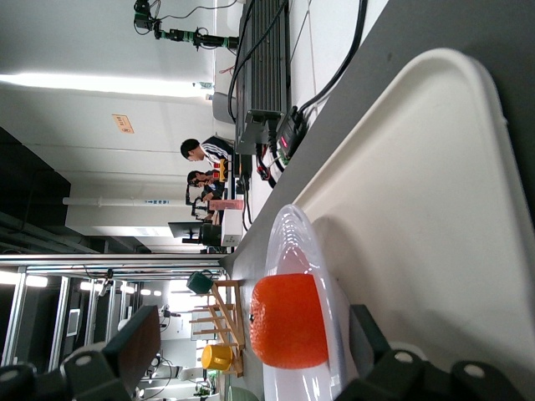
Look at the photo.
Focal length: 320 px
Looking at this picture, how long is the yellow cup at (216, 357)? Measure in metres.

0.088 m

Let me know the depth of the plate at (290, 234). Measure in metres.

0.272 m

